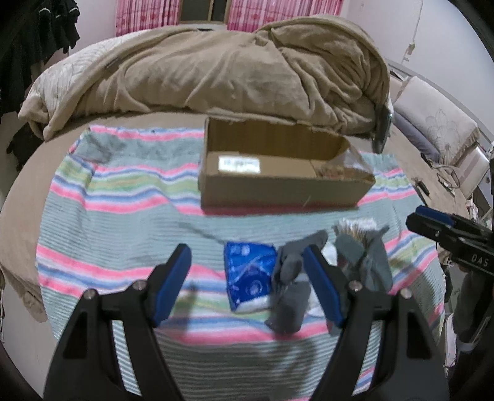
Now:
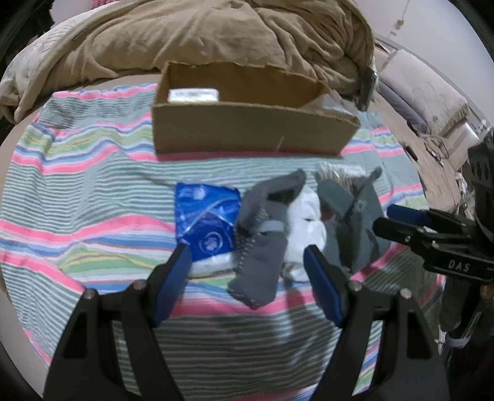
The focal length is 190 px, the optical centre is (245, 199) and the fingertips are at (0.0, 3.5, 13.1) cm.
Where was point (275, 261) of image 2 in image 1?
[301, 302]
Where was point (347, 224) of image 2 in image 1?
[357, 271]
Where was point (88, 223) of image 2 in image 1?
[142, 265]
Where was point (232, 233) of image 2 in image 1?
[269, 281]
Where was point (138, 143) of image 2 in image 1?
[184, 195]
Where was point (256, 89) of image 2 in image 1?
[286, 145]
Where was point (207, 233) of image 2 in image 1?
[251, 281]
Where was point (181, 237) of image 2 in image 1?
[231, 284]
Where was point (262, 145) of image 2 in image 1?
[292, 202]
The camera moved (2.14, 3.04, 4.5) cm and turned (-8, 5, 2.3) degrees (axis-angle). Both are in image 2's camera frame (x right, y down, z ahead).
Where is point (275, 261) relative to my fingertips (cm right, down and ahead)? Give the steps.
Match in image 1: (301, 302)
Lens distortion: too large to triangulate
Depth by eye ≈ 12.5 cm
Right of the camera ≈ 2.0 cm
Down from the camera ≈ 4.3 cm
From the fingertips = (right, down, depth) − fingertips = (2.0, 4.3, 12.5) − (0.0, 3.5, 13.1) = (2.0, 0.8, -0.6) cm
If I closed now, would that point be between the fingertips? maybe
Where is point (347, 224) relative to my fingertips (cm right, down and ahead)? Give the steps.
Match in image 1: (357, 271)
Lens distortion: too large to triangulate
Depth by eye ≈ 15.8 cm
Right of the camera ≈ 9.5 cm
Down from the camera ≈ 2.3 cm
From the fingertips = (right, down, depth) − fingertips = (9.5, 2.3, 15.8) − (0.0, 3.5, 13.1) = (9.5, -1.2, 2.7) cm
If I closed now, would that point be between the fingertips? no
